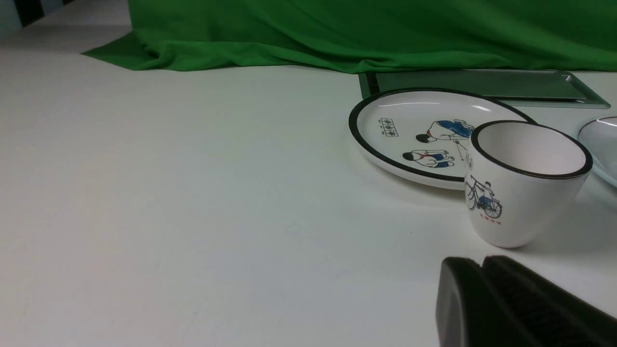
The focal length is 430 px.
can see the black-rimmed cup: 1
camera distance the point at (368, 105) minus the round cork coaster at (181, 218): can't see any round cork coaster
